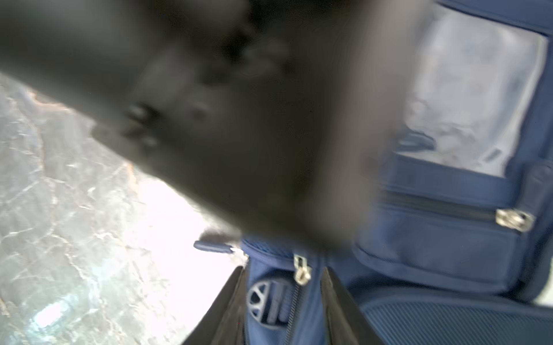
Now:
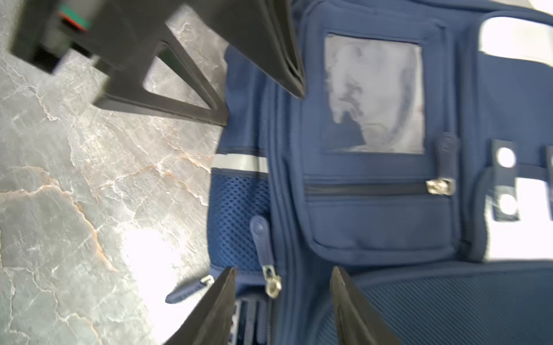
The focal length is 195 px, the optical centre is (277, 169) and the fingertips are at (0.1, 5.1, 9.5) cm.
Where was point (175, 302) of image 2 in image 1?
[202, 250]
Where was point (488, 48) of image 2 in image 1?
out of view
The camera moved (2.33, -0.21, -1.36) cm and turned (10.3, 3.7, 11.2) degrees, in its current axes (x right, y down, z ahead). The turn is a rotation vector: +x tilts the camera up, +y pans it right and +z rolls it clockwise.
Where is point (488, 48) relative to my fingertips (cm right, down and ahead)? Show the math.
In image 1: out of view, so can't triangulate
Depth ≈ 15.0 cm
Right of the camera ≈ 16.3 cm
Down from the camera ≈ -8.8 cm
From the fingertips = (right, down, depth) − fingertips = (16.3, -8.8, 15.0) − (0.1, 5.1, 9.5) = (16.2, -13.9, 5.5) cm
Would closing now pinch that exact spot? no
